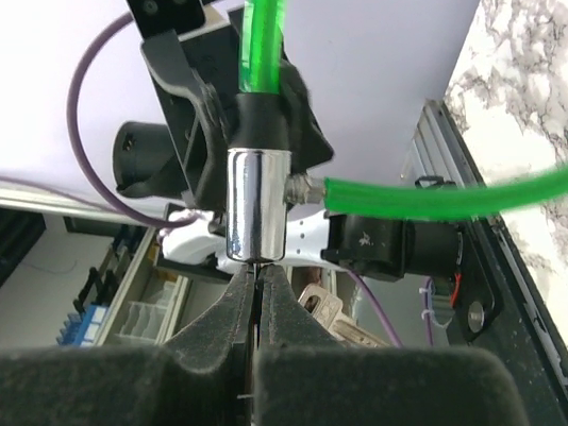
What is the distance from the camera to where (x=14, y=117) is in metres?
0.722

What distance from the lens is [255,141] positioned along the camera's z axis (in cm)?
13.4

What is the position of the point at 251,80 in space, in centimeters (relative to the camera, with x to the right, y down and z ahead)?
(-1.1, -4.3, 13.7)

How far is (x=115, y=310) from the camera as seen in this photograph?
233.2 centimetres

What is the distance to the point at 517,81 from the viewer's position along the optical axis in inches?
15.86

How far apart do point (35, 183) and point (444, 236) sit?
765mm

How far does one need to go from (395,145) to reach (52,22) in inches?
22.41

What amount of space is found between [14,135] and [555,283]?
2.762 feet

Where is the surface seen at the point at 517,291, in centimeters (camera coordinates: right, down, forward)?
(20.3, 6.8, 35.9)

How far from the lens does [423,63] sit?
621 mm

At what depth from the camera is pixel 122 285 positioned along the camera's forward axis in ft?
8.101

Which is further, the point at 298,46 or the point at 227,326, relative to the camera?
the point at 298,46

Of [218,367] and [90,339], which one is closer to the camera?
[218,367]

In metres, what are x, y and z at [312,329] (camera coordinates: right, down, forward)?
(0.006, 0.024, 0.086)

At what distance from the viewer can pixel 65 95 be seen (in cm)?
68.8

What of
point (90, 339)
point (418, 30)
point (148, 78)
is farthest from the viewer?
point (90, 339)

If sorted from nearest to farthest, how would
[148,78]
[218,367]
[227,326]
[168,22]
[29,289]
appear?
[218,367] → [227,326] → [168,22] → [148,78] → [29,289]

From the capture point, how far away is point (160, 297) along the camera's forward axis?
259.0 cm

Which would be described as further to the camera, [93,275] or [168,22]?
[93,275]

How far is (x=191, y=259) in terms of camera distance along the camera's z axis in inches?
21.79

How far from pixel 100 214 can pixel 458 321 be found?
2.226ft

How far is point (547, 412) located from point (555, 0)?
438mm

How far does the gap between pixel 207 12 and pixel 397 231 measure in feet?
0.934
